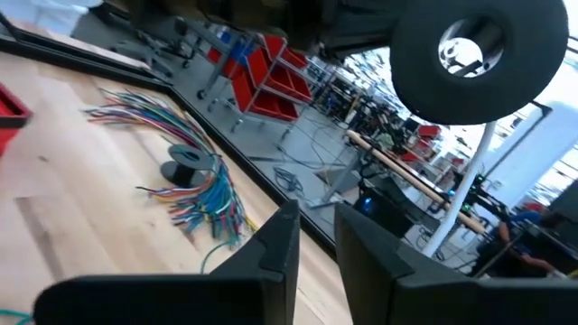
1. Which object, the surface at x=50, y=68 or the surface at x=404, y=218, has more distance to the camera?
The surface at x=404, y=218.
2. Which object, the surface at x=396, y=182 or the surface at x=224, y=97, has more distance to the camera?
The surface at x=224, y=97.
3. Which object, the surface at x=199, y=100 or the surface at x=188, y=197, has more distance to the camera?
The surface at x=199, y=100.
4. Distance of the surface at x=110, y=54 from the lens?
0.66 meters.
